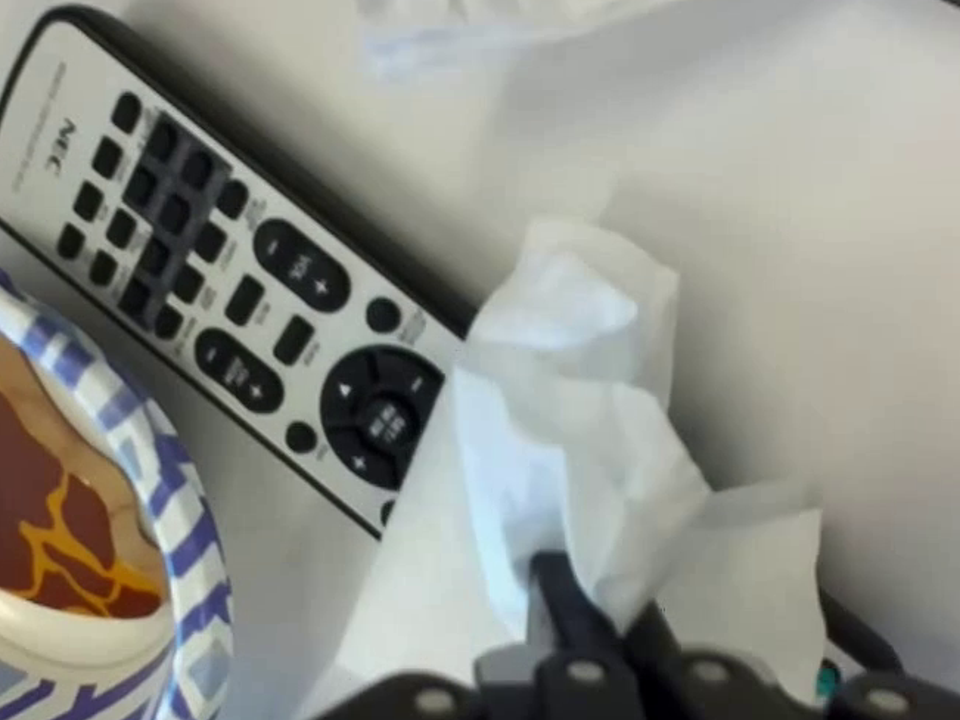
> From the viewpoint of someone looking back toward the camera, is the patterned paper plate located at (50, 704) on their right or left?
Right.
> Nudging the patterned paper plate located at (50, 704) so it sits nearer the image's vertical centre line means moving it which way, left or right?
Right.
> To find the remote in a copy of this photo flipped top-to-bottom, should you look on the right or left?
Left.
